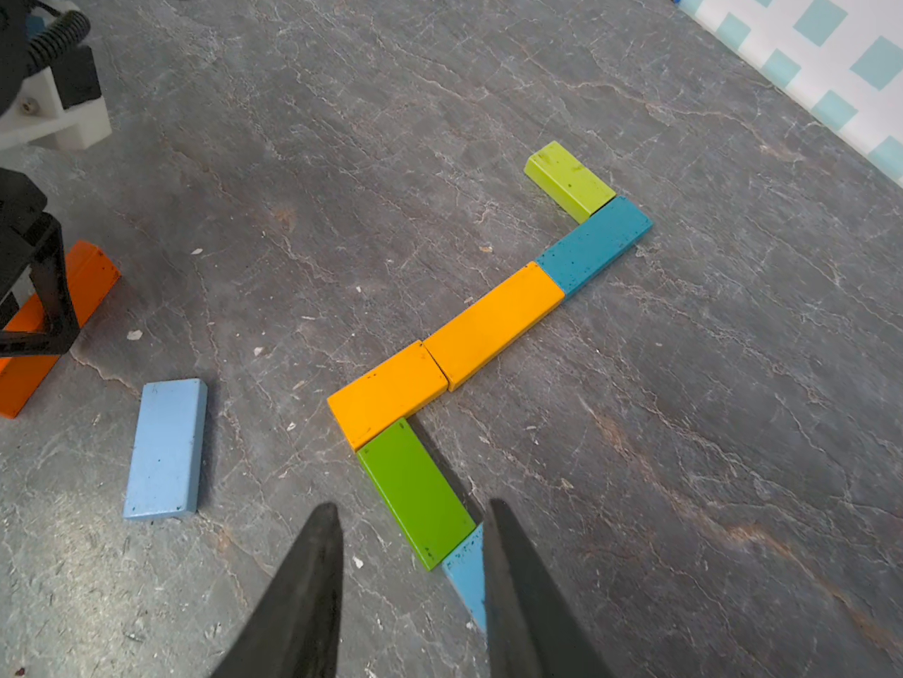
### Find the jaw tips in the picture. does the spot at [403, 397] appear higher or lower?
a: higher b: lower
a

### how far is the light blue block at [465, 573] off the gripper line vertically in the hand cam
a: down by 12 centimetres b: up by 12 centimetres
a

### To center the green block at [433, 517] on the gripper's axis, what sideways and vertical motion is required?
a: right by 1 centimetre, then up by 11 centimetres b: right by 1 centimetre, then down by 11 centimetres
b

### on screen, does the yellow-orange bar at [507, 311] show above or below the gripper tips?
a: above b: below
a

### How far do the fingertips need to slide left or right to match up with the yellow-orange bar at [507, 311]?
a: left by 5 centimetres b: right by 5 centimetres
b

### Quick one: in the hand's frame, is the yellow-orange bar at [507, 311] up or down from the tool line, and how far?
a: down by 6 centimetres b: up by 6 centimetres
a

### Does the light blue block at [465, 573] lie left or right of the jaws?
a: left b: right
b

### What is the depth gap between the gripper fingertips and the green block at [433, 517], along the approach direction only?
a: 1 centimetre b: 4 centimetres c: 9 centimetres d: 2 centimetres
c

